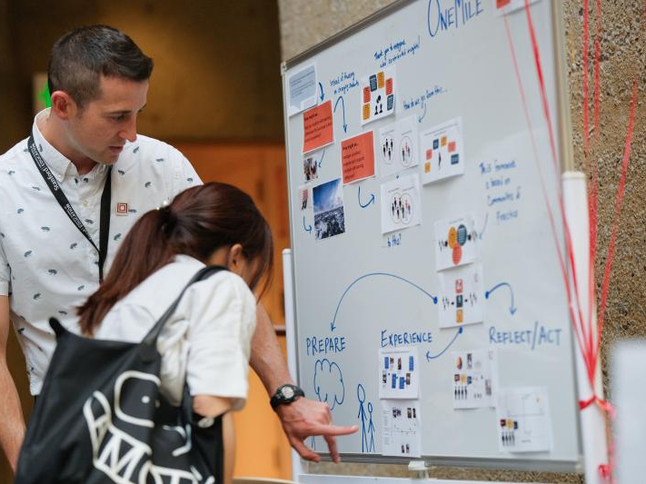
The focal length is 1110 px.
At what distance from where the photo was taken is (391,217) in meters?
2.80

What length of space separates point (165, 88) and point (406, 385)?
3472mm

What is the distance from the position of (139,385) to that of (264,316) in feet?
2.91

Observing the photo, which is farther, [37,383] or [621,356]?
[37,383]

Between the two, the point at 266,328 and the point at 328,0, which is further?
the point at 328,0

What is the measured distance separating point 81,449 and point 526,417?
920 millimetres

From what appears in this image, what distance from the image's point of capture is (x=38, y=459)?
2.11 meters

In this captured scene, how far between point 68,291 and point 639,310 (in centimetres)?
164

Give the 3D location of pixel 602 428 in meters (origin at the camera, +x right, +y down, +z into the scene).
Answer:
(0.55, 0.37, 2.21)

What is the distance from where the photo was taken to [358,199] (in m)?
2.94

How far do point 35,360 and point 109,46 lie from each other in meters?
0.84

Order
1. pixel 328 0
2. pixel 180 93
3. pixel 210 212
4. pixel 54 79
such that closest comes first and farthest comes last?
pixel 210 212, pixel 54 79, pixel 328 0, pixel 180 93

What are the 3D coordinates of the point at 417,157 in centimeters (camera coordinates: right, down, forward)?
(23, -20, 270)

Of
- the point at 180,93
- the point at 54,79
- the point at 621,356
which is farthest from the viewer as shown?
the point at 180,93

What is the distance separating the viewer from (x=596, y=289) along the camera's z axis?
333 cm

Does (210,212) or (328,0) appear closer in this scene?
(210,212)

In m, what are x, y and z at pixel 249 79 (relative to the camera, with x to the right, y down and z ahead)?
(-0.40, -0.88, 6.05)

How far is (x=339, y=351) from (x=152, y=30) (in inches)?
126

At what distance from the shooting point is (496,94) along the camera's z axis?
246 centimetres

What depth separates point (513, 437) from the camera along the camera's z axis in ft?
7.82

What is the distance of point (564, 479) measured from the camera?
3.38 meters

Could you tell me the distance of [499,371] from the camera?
2433mm

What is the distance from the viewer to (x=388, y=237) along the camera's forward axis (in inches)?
111
